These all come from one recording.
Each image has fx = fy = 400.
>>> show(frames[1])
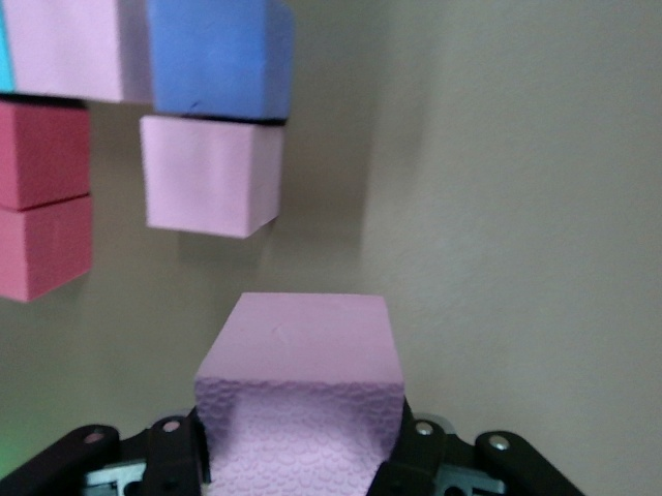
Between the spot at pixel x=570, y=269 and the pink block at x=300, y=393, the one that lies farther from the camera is the spot at pixel x=570, y=269.
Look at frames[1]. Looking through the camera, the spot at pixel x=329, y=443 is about one hundred fourteen millimetres away.
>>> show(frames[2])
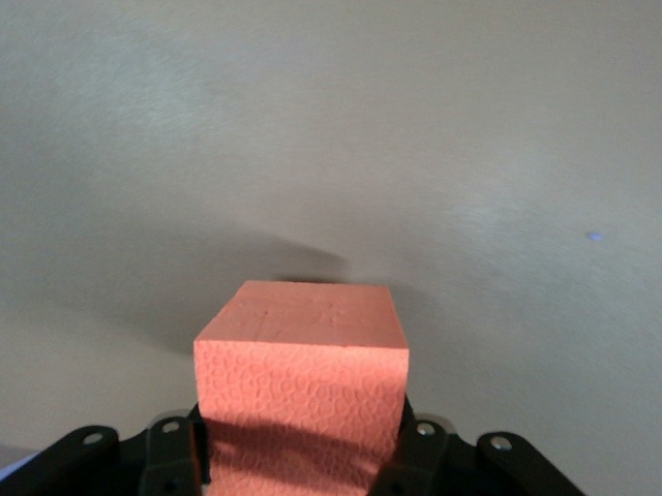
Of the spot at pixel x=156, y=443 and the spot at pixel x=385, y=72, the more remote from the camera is the spot at pixel x=385, y=72.
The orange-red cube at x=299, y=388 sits one hundred eleven millimetres from the camera.
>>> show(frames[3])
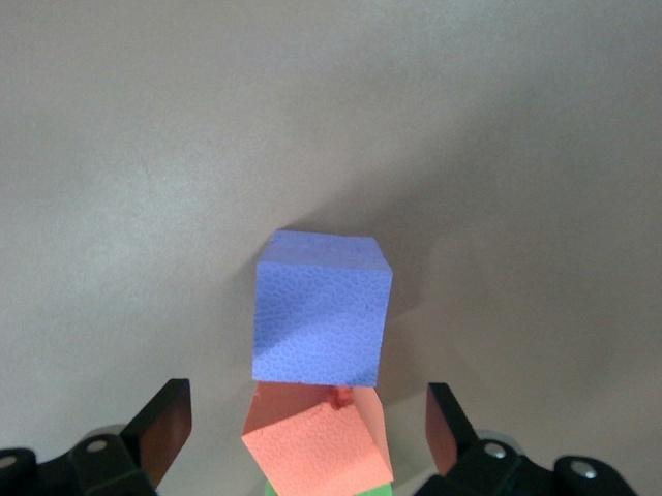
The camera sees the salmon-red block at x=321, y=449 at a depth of two hundred one millimetres.
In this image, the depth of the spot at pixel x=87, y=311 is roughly two hundred forty-one millimetres.
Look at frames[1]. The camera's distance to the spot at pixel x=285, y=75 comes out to two hundred thirty-five millimetres.
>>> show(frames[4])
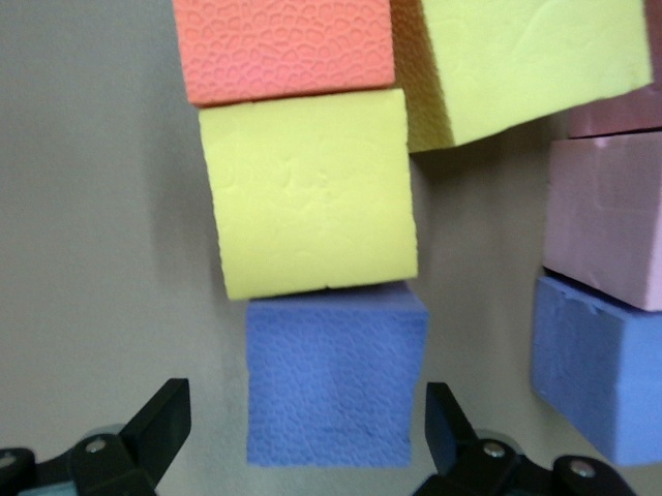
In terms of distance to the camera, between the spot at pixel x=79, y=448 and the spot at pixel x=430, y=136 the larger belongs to the spot at pixel x=430, y=136.
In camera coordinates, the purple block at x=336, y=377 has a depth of one hundred twenty-three millimetres.
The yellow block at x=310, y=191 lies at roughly one hundred twenty-one millimetres from the camera.
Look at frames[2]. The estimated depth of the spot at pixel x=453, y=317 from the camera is two hundred five millimetres.
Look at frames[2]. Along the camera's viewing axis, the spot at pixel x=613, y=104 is one hundred eighty-five millimetres out.
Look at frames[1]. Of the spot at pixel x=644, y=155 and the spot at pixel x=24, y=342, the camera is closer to the spot at pixel x=644, y=155.
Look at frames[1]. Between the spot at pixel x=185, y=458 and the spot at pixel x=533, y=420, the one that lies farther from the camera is the spot at pixel x=533, y=420.
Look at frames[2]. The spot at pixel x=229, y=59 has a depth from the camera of one hundred seventy-eight millimetres.
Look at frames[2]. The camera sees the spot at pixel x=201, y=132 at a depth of one hundred eighty-four millimetres.
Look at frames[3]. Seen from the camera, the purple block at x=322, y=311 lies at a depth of one hundred seventy-nine millimetres.
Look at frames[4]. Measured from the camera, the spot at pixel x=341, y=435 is one hundred twenty-six millimetres away.
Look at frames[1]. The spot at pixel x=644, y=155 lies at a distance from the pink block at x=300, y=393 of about two hundred forty-nine millimetres.
